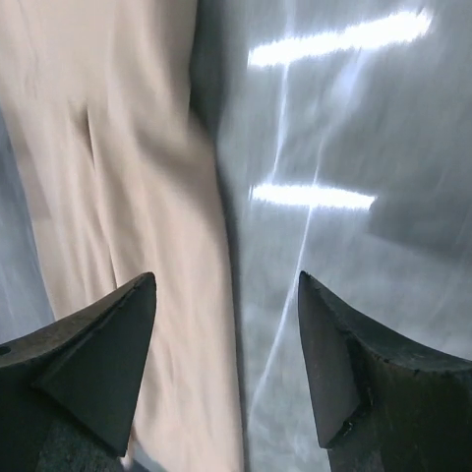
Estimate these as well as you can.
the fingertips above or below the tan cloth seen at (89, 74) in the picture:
below
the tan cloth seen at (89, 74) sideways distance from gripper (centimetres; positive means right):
-8.1
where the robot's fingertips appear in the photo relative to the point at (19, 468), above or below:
above
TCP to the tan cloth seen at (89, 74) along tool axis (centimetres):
13.0
